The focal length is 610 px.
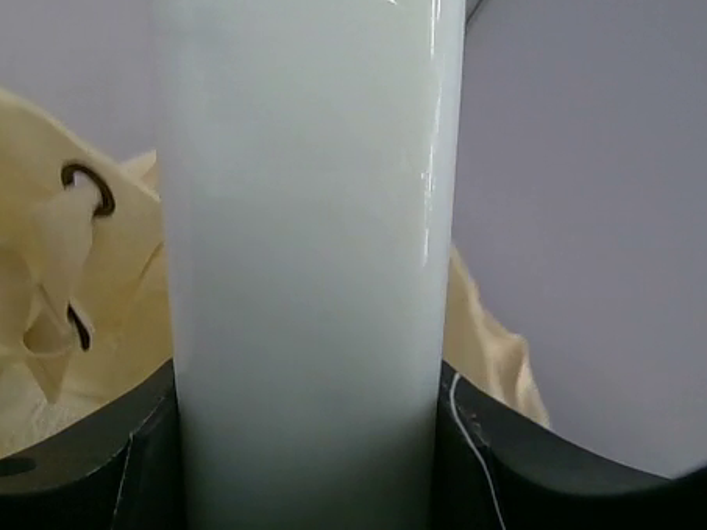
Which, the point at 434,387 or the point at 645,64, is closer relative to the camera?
the point at 434,387

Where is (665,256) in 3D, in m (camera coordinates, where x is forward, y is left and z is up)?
(0.646, -0.323, 0.009)

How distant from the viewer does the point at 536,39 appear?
2.182 feet

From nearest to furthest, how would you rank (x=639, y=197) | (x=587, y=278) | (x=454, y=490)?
(x=454, y=490) < (x=639, y=197) < (x=587, y=278)

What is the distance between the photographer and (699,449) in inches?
26.98

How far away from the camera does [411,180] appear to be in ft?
0.272

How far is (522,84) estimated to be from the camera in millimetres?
691

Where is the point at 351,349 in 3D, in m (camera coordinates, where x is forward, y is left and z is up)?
(0.088, 0.000, -0.012)

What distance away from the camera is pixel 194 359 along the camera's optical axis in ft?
0.291

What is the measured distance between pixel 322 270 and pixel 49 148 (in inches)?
7.14

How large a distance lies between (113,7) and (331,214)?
380 millimetres

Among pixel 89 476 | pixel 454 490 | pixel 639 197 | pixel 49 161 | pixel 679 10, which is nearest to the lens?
pixel 89 476

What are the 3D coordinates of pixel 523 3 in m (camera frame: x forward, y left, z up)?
(0.661, -0.181, 0.279)

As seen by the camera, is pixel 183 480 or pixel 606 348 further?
pixel 606 348

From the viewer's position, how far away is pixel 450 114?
0.272 feet

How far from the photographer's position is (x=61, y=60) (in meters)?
0.396

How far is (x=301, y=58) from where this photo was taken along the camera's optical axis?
0.077m

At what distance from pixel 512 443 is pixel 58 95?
429 mm

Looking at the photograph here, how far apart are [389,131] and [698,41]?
606mm

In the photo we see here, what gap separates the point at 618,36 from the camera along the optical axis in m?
0.610

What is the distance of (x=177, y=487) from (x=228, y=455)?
0.011m

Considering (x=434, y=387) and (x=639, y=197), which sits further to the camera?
(x=639, y=197)

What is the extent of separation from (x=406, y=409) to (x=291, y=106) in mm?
48
